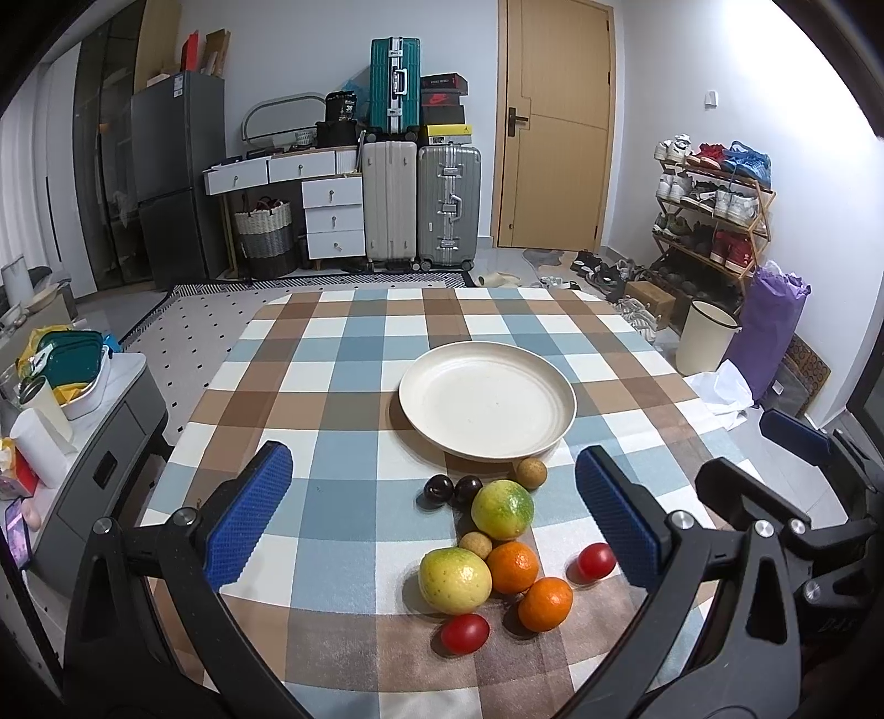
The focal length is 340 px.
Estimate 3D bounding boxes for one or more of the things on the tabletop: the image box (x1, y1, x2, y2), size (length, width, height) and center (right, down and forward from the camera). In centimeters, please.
- small orange fruit: [518, 577, 573, 632]; [3.7, 3.4, 3.8]; [7.0, 17.5, 18.3] cm
- yellow-green fruit: [471, 480, 534, 540]; [4.5, 3.8, 4.7]; [4.6, 12.5, 24.4] cm
- dark purple grape: [423, 474, 455, 504]; [2.0, 1.9, 2.4]; [-0.2, 11.6, 27.4] cm
- white round plate: [399, 341, 576, 461]; [19.6, 16.5, 1.9]; [5.4, 4.1, 39.0] cm

